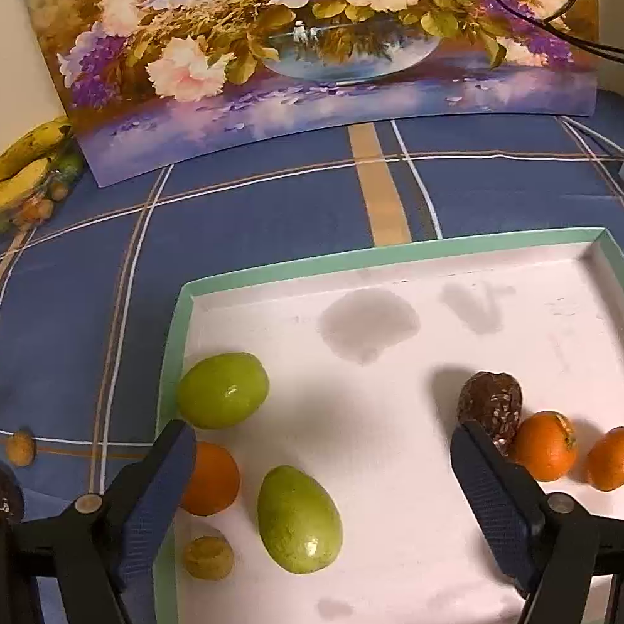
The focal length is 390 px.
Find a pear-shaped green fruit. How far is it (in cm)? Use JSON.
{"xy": [299, 519], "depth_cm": 14.9}
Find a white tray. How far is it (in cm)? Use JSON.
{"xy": [385, 255], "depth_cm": 22.8}
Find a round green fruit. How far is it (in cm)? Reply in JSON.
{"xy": [222, 390], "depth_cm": 18.9}
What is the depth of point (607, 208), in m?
0.251
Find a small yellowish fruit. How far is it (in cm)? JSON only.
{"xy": [209, 558], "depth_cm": 15.7}
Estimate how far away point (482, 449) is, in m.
0.087
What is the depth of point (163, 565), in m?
0.156
